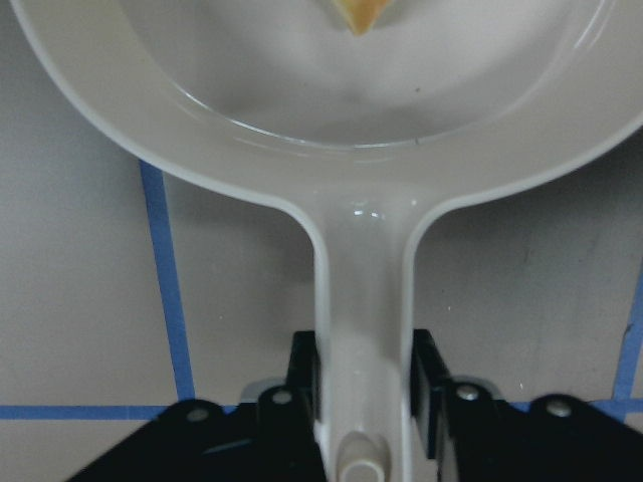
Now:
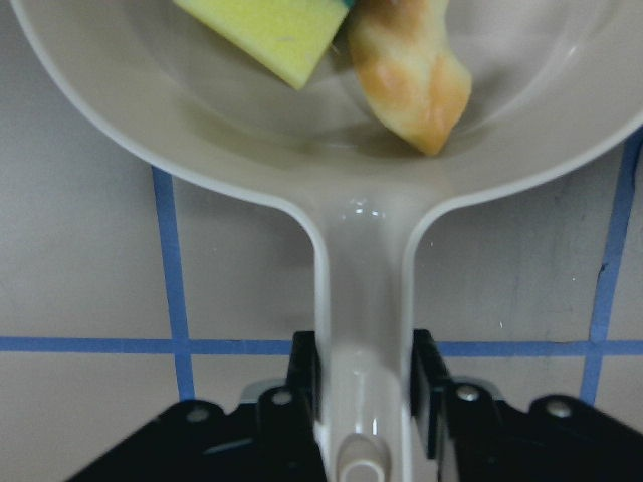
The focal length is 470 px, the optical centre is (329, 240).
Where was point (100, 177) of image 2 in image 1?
[99, 248]
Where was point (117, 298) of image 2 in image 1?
[121, 366]
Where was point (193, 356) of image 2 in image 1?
hidden
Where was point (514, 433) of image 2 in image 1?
on the gripper
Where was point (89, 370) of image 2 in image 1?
[96, 434]
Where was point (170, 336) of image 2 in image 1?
[177, 402]
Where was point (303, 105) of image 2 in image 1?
hidden
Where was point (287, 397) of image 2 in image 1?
on the gripper
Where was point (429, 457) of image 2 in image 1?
on the gripper
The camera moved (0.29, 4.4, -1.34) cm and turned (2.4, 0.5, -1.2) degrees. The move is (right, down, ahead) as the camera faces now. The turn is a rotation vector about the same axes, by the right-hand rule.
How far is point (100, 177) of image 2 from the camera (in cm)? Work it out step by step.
Same point in image 1: (99, 248)
Lens distortion: small
With the camera's turn undone = (99, 248) rotated by (-2.4, -0.5, 1.2) degrees = (93, 263)
Shift in y = 263 − 177 = 86 px
Pixels from centre = 263 − 240 = 23 px
Depth = (focal length × move down − pixels from centre × move ahead) / shift = (470 × 4.4 − 23 × (-1.34)) / 86 = (2068 − (-30.82)) / 86 = 2098.82 / 86 = 24.4 cm
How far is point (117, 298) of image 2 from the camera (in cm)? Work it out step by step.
Same point in image 1: (121, 366)
Lens distortion: small
With the camera's turn undone = (121, 366) rotated by (-2.4, -0.5, 1.2) degrees = (111, 383)
Shift in y = 383 − 298 = 85 px
Pixels from centre = 383 − 240 = 143 px
Depth = (focal length × move down − pixels from centre × move ahead) / shift = (470 × 4.4 − 143 × (-1.34)) / 85 = (2068 − (-191.62)) / 85 = 2259.62 / 85 = 26.6 cm
